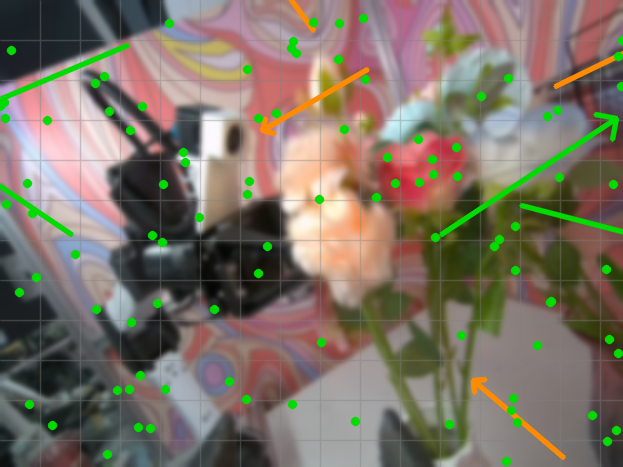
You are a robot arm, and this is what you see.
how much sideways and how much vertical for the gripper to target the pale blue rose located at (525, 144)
That's 139 millimeters to the right and 66 millimeters up.
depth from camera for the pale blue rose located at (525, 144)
I'd say 178 millimeters.
